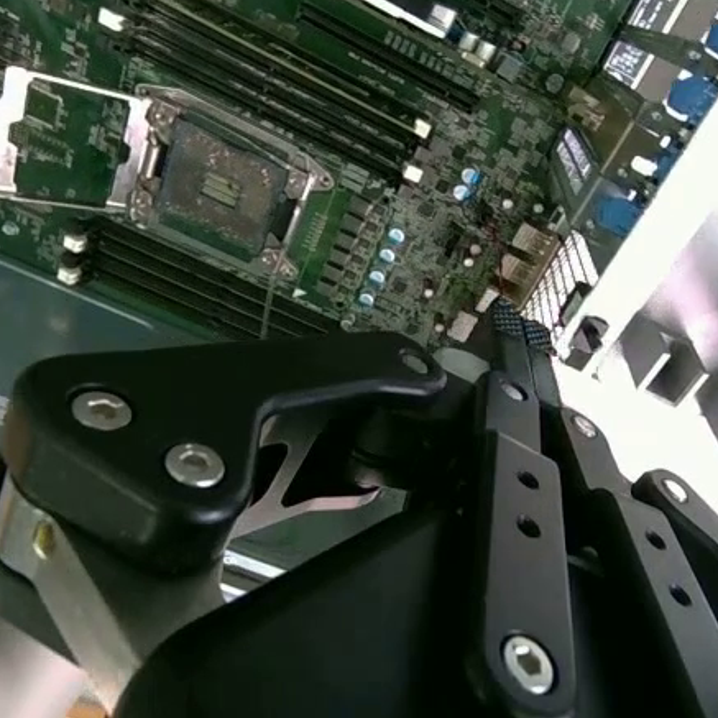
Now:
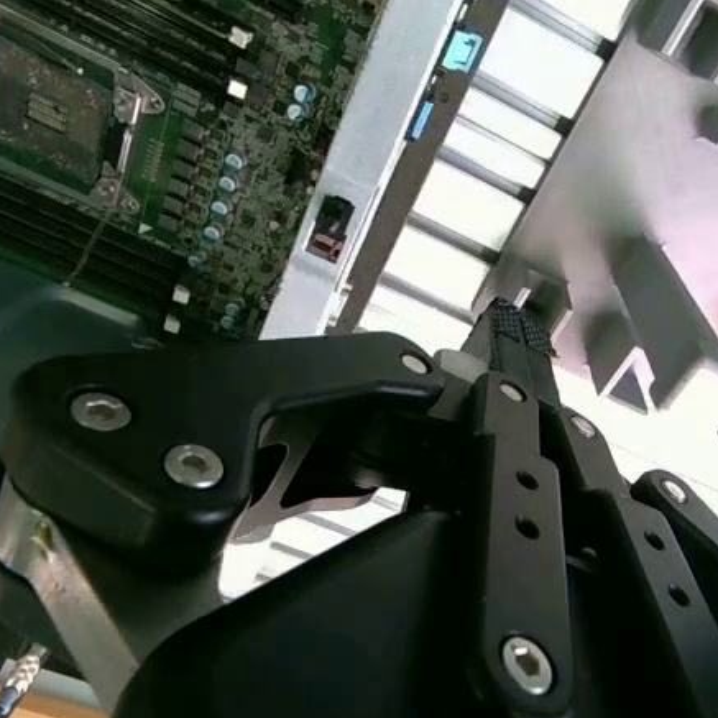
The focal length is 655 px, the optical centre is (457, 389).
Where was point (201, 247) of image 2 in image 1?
[351, 310]
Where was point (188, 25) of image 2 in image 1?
[365, 112]
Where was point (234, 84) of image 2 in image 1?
[410, 169]
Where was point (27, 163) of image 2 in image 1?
[195, 234]
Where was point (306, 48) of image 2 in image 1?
[474, 133]
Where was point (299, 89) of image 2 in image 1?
[467, 171]
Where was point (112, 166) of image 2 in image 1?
[277, 238]
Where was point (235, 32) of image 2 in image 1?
[418, 123]
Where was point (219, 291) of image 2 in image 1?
hidden
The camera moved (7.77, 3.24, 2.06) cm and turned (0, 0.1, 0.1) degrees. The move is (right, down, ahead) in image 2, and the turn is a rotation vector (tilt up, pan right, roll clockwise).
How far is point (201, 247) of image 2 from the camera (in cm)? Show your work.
Same point in image 1: (351, 310)
Lens distortion: small
Corrected for the turn = (351, 310) rotated by (0, -0.1, -0.1) degrees = (350, 310)
Shift in x = 350 − 201 = 149 px
Pixels from centre = 350 − 457 = -107 px
Depth = (focal length × move right − pixels from centre × move ahead) ÷ shift = (655 × 7.77 − (-107) × 2.06) ÷ 149 = (5089.35 − (-220.42)) ÷ 149 = 5309.77 ÷ 149 = 35.6 cm
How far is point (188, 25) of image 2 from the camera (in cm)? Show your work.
Same point in image 1: (365, 112)
Lens distortion: small
Corrected for the turn = (365, 112) rotated by (0, -0.1, -0.1) degrees = (363, 112)
Shift in x = 363 − 188 = 175 px
Pixels from centre = 363 − 457 = -94 px
Depth = (focal length × move right − pixels from centre × move ahead) ÷ shift = (655 × 7.77 − (-94) × 2.06) ÷ 175 = (5089.35 − (-193.64)) ÷ 175 = 5282.99 ÷ 175 = 30.2 cm
